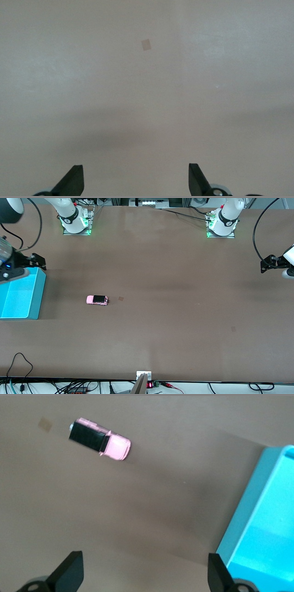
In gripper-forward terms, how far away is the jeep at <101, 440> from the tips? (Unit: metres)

0.292 m ahead.

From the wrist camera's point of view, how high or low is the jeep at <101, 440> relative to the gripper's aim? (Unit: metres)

That's 0.110 m up, gripper frame.

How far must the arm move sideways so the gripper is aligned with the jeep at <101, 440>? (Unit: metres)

Roughly 0.112 m to the left.

